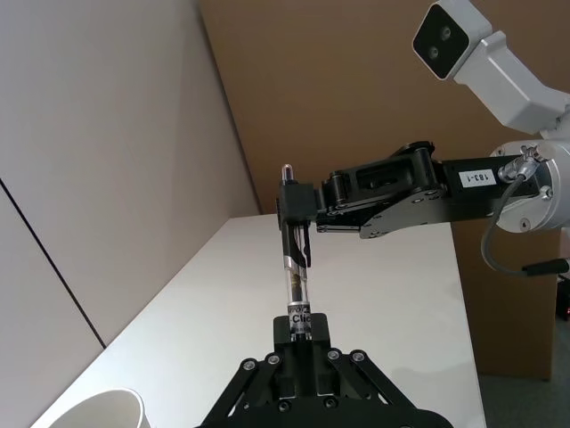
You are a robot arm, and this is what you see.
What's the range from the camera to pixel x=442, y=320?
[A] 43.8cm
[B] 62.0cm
A
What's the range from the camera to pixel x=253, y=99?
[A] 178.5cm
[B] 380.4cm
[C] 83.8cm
C
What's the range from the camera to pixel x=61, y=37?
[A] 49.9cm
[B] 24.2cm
A
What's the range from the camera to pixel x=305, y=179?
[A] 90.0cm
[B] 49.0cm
A
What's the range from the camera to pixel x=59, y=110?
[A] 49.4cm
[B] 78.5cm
A
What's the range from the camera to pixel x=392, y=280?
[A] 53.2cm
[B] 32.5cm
A
